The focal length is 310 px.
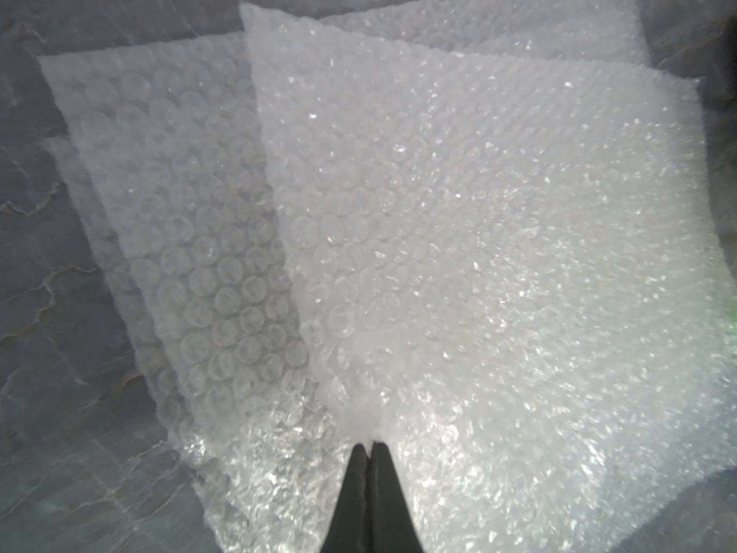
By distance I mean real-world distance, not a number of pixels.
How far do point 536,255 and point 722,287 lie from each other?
0.172m

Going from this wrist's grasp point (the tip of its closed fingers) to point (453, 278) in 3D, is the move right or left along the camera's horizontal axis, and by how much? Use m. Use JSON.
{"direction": "right", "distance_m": 0.035}

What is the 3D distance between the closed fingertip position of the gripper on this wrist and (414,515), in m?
0.061

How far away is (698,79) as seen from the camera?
0.211 metres

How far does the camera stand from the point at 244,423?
11.9cm

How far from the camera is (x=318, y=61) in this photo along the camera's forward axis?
0.120 m

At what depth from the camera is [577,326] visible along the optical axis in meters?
0.151

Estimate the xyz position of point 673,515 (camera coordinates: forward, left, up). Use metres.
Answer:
(0.196, -0.196, -0.143)

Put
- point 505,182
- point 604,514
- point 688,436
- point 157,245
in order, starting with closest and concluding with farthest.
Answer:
point 157,245, point 505,182, point 604,514, point 688,436

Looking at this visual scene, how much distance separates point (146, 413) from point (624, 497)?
0.240 meters

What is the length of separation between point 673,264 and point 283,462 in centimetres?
23.7

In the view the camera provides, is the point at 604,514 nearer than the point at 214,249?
No

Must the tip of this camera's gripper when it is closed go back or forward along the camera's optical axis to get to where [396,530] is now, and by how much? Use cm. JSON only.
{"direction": "back", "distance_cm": 3.3}

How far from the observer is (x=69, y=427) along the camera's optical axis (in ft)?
0.345

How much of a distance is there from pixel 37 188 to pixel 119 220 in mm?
25

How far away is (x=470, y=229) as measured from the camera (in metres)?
0.131

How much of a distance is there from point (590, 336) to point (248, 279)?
0.537ft

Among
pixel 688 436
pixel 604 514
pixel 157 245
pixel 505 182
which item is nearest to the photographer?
pixel 157 245

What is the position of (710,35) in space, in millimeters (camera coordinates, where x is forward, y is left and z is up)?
(218, -242, 160)

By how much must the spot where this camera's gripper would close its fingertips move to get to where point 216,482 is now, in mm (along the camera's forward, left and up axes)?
(22, 58, -22)

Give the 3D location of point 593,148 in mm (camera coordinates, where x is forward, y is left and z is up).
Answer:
(166, -121, 64)

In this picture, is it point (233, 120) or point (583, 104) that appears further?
point (583, 104)

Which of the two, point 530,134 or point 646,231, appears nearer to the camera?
point 530,134

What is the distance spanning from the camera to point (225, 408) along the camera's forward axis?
0.118 m

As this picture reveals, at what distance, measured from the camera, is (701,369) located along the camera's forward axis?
0.191 meters

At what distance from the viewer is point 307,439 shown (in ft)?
0.413

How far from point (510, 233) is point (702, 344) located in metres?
0.164
